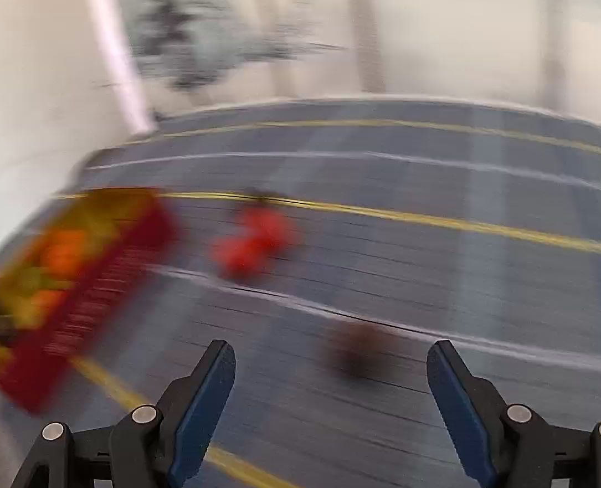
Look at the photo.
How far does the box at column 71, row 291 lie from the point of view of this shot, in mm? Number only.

216

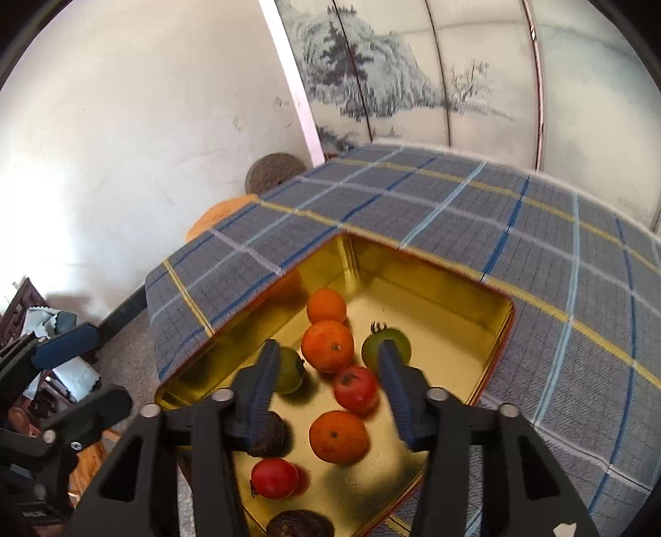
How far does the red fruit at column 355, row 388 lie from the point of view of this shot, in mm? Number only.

150

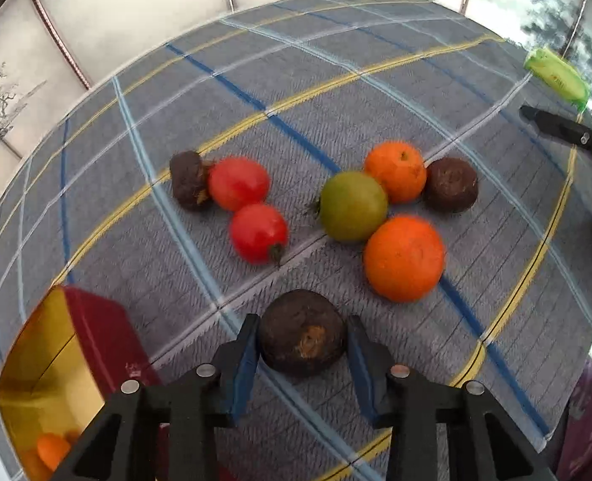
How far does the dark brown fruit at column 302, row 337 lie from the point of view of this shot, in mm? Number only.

100

